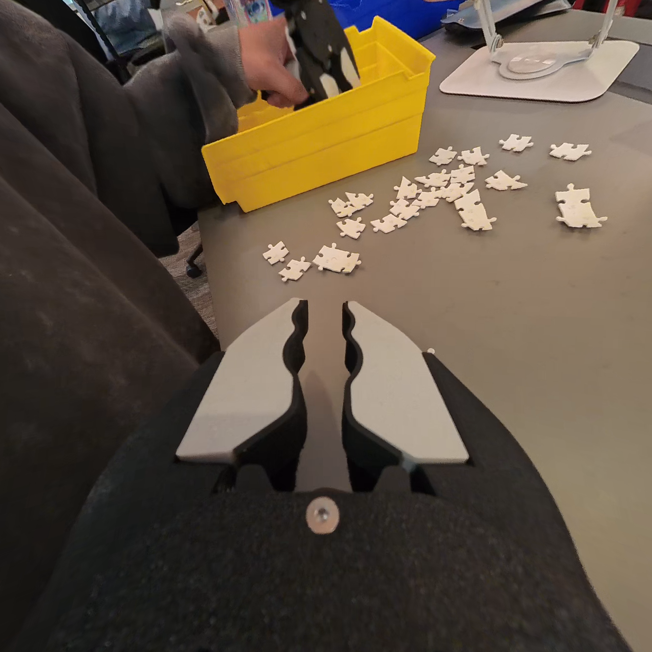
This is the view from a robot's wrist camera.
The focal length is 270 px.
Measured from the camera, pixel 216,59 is 12 in away.
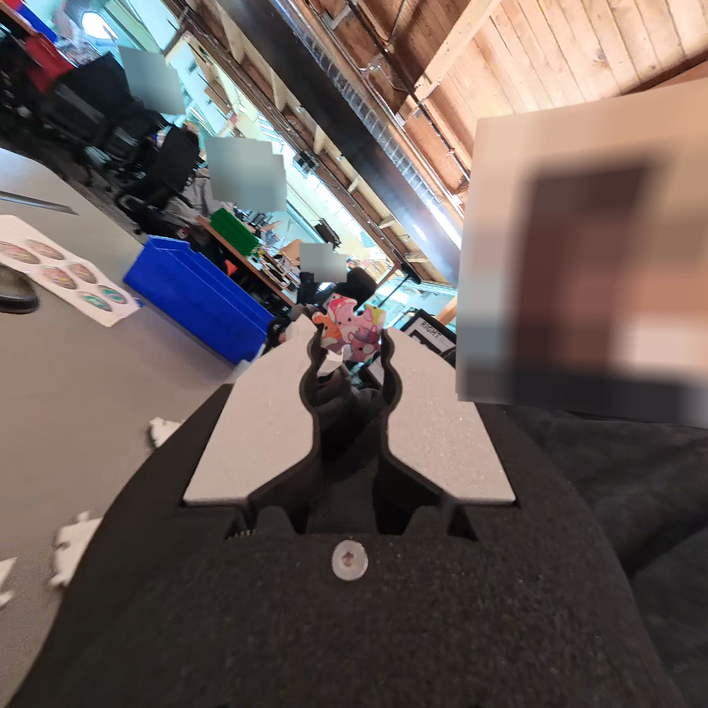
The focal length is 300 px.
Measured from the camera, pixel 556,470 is 3 in away.
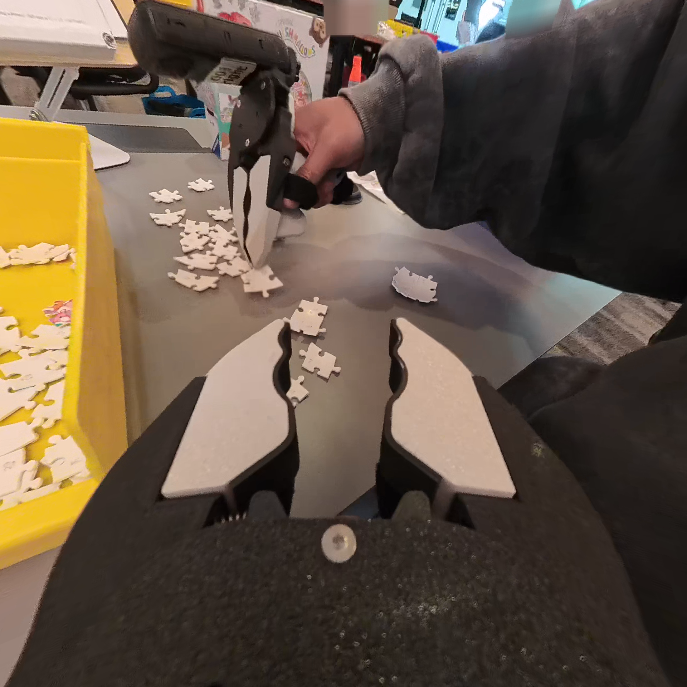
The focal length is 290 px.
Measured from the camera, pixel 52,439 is 7 in away.
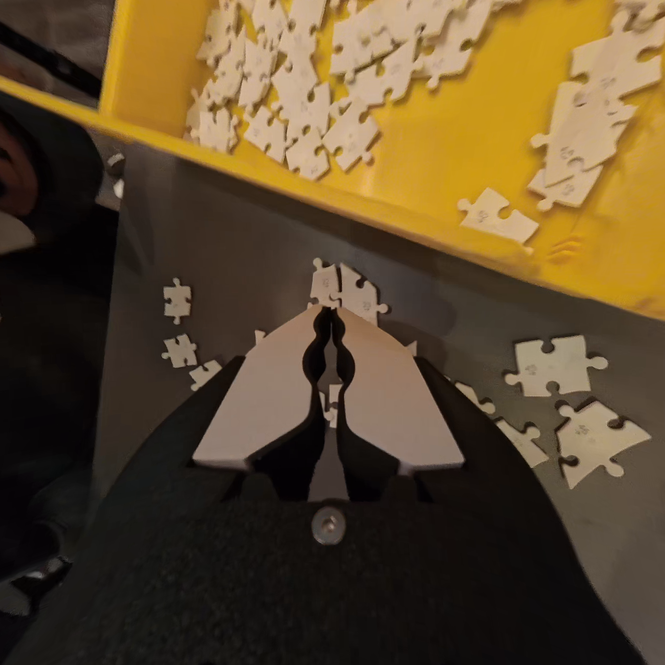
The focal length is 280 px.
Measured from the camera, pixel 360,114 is 6 in away.
